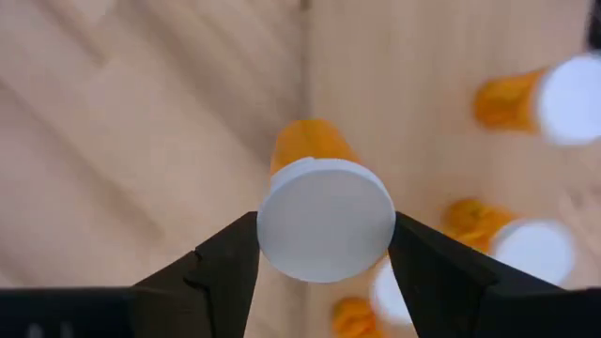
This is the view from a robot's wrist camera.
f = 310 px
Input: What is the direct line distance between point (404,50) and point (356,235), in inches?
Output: about 6.8 in
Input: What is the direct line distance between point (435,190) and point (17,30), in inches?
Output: about 14.6 in
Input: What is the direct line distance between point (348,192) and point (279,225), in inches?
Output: about 0.9 in
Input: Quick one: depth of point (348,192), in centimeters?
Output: about 8.9 cm
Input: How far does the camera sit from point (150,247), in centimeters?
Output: about 28.8 cm
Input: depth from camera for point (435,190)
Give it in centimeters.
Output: about 23.6 cm
